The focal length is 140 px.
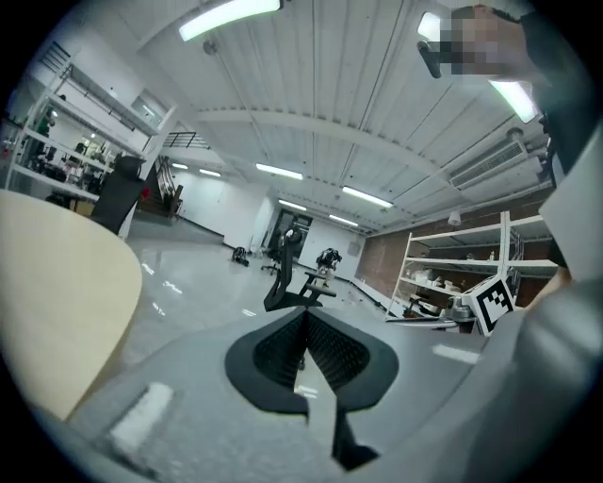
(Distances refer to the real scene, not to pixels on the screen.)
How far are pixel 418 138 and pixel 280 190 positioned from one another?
451.6 centimetres

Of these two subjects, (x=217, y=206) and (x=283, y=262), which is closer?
(x=283, y=262)

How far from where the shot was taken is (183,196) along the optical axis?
465.0 centimetres

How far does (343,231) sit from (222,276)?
4.118 metres

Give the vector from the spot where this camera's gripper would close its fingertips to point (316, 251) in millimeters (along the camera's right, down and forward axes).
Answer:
(444, 445, 4925)

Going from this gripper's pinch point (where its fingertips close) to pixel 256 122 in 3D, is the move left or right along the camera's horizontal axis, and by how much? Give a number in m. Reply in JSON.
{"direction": "left", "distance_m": 0.811}

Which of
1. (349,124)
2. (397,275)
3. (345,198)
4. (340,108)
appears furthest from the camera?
(345,198)

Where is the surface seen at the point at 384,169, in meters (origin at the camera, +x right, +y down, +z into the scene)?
(1.594, -1.335, 2.412)

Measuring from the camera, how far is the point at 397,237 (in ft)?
13.813

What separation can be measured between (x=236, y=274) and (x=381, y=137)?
356.7cm

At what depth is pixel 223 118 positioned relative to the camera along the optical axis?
6.666ft

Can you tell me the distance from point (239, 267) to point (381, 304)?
4.145 m

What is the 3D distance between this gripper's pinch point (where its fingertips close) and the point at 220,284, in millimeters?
2381

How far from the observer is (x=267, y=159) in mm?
3606

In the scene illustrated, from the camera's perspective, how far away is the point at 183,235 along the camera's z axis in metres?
3.263

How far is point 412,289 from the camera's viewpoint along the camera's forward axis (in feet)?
9.010

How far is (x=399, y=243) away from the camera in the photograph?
3992 mm

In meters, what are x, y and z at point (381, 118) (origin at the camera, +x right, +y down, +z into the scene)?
(1.046, -1.607, 1.441)

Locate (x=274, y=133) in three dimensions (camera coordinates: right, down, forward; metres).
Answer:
(-0.586, -2.117, 2.491)

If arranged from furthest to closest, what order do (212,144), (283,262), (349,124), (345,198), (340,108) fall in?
(345,198), (212,144), (349,124), (340,108), (283,262)

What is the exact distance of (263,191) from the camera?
474.4cm

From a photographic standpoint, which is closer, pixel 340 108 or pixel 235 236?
pixel 340 108

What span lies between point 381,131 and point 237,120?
2421 millimetres

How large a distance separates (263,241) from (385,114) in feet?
16.344

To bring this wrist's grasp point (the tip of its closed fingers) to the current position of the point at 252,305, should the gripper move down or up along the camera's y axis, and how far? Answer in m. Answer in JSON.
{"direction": "down", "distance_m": 0.874}

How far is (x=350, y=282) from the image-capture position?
16.757 feet

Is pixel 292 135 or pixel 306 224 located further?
pixel 306 224
